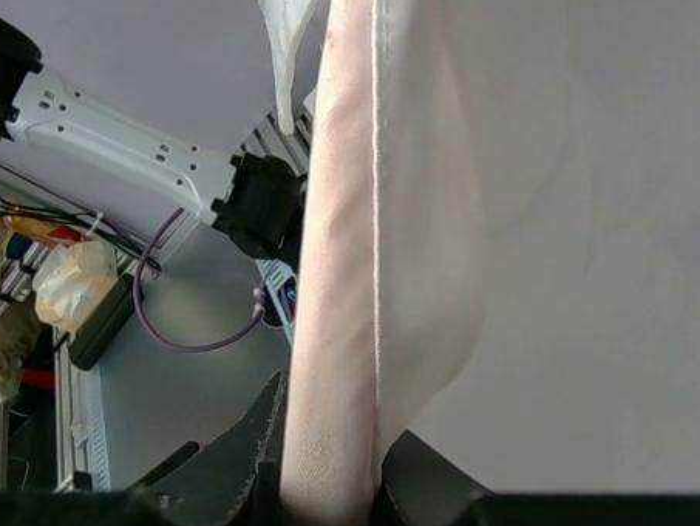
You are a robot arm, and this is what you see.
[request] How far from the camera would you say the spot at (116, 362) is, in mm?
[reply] About 890 millimetres.
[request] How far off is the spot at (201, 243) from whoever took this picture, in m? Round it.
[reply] 0.87 metres, roughly.
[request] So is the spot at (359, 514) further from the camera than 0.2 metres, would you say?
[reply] no
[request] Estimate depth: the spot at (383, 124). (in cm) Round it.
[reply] Maybe 9 centimetres.
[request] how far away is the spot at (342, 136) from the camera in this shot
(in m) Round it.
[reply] Maybe 0.09 metres.
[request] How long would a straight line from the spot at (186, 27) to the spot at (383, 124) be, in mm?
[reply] Around 774 millimetres.
